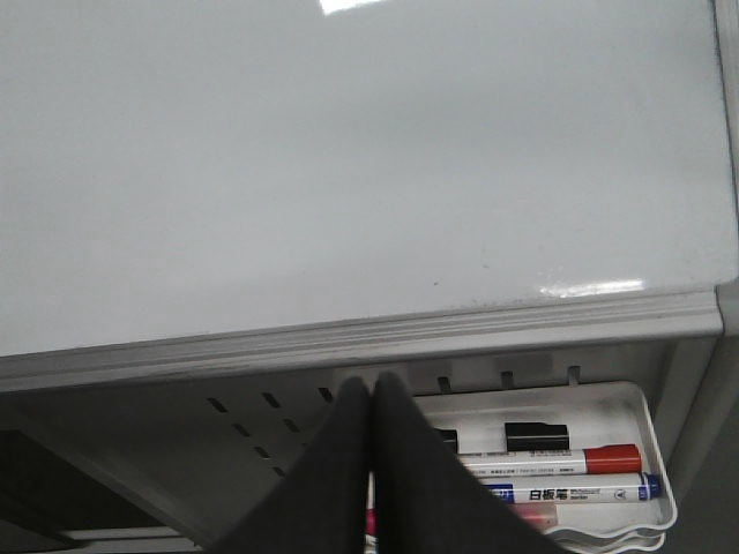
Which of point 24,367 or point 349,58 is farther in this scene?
point 24,367

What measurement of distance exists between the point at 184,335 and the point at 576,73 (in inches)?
8.01

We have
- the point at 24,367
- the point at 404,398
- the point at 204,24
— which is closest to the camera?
the point at 404,398

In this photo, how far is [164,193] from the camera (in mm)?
259

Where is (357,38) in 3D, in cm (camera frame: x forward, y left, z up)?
(24.2, 0.7, 9.6)

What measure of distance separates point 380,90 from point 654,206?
12.1cm

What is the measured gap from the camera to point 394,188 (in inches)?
9.58

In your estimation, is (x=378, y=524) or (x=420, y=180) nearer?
(x=378, y=524)

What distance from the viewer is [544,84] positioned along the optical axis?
0.23 metres

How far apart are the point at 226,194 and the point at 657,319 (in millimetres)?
188

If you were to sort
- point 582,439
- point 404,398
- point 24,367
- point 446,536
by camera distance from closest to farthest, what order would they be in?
point 446,536
point 404,398
point 24,367
point 582,439

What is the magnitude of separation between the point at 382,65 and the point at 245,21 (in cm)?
6.3

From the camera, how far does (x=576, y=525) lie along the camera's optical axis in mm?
326

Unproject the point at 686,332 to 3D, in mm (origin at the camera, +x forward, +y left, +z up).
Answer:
(221, -121, -26)

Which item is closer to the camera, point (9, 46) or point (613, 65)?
point (613, 65)

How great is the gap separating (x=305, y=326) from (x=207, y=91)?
4.45 inches

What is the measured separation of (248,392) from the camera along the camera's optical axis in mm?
370

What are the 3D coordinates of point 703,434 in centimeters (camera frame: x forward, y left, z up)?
(37.0, -21.4, -11.0)

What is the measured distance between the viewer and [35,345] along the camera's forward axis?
271 mm

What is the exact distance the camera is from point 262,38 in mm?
247

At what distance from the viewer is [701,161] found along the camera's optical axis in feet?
0.72

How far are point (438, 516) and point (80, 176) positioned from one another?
0.830ft

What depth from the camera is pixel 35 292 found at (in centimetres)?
27.0
